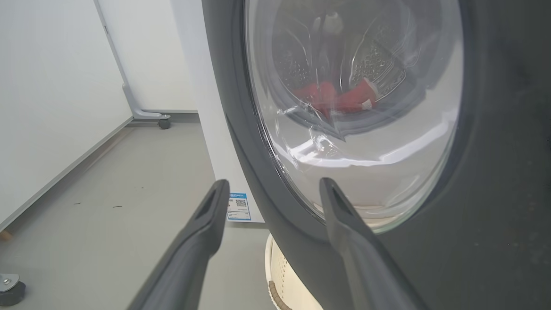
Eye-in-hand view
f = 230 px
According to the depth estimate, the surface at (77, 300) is 39 centimeters from the camera.
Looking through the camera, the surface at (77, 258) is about 45 centimeters away.
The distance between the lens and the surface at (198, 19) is 33 centimeters.
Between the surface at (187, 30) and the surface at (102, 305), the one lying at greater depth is the surface at (102, 305).
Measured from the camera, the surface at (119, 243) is 49 centimeters away.
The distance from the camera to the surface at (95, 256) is 46 centimeters.
